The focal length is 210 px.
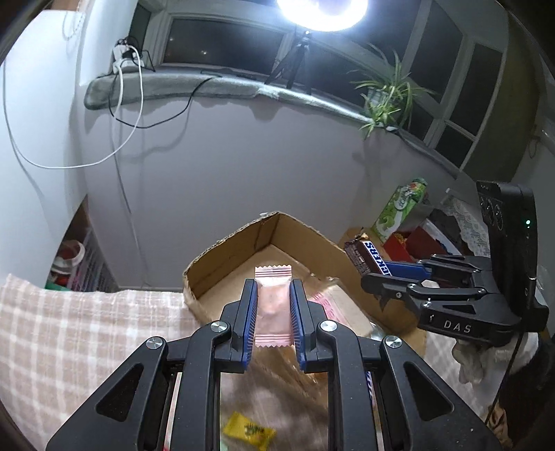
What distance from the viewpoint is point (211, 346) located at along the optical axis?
65 mm

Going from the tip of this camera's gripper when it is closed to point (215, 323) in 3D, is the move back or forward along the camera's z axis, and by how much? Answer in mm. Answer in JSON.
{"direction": "back", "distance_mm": 52}

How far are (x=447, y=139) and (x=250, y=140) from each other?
2059 mm

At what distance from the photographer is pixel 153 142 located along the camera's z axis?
16.77 inches

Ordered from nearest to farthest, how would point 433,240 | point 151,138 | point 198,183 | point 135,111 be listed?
point 135,111 → point 151,138 → point 198,183 → point 433,240

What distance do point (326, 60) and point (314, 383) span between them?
57.07 inches

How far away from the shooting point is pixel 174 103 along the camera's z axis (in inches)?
14.94

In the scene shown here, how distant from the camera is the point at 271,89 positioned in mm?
415

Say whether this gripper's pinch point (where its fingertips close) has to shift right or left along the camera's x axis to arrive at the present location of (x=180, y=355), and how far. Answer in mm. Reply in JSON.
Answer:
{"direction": "left", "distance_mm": 34}

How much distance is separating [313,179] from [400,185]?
1.396 ft

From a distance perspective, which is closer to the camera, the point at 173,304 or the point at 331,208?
the point at 173,304

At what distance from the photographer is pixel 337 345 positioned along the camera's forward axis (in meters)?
0.066

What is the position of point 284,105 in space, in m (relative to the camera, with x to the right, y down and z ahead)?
(0.026, -0.303, 0.456)

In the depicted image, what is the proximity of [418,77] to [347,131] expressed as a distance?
1.402 meters

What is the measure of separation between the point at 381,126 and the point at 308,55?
0.294 meters

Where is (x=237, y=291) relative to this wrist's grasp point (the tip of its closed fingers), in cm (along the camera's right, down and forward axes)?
(-4.3, 3.8, 11.2)

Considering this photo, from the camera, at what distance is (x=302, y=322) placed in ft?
0.268

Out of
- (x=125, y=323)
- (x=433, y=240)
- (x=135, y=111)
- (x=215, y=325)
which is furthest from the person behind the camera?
(x=433, y=240)

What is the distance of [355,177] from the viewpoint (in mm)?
673

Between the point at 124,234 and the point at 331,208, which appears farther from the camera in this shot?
the point at 331,208

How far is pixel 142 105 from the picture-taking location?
33.5 cm

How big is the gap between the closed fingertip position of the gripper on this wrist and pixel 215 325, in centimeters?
5.8

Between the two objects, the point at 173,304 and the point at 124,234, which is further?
the point at 124,234

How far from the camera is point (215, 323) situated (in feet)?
0.258

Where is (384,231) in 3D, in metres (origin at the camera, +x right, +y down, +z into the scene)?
(0.478, 0.006, 0.840)

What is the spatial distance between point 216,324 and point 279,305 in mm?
41

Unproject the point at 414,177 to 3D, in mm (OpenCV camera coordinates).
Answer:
(597, -225, 744)
